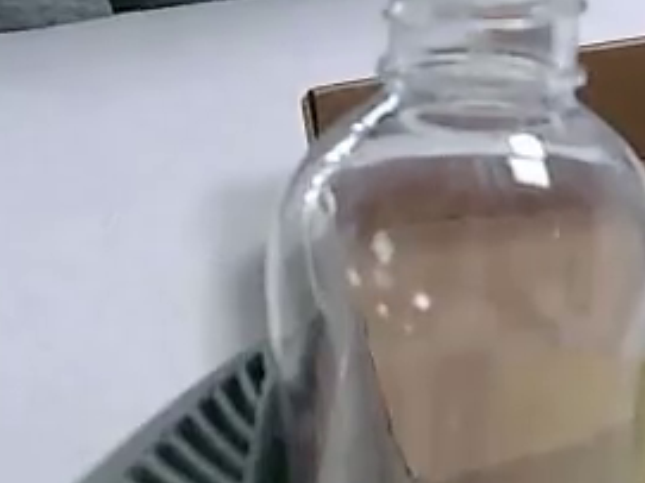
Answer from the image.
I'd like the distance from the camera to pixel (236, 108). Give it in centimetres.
Roughly 44.1 centimetres from the viewpoint.
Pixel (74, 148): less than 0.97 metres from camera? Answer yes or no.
Yes.
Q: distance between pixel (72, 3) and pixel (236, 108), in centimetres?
About 12.7 centimetres apart.
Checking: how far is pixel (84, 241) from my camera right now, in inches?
Looks like 15.5 inches.
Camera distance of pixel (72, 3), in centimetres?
The depth is 51.8 centimetres.
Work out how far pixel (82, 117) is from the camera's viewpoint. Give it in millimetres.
Maybe 450 millimetres.
